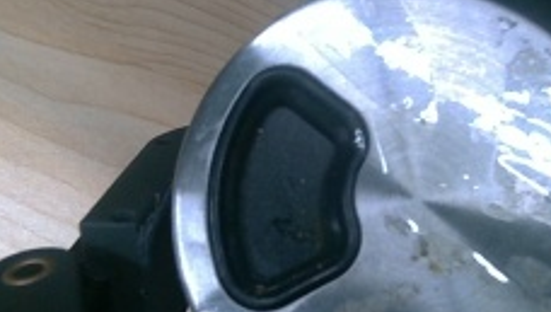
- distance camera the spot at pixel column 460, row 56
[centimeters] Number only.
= 6.9
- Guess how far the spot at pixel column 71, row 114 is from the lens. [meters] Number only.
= 0.202
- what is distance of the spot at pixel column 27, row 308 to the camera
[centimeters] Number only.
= 6.5
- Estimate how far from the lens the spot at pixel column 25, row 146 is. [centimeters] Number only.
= 20.0
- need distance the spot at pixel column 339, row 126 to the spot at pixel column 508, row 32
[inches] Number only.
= 1.0
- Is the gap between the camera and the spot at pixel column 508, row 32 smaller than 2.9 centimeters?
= No
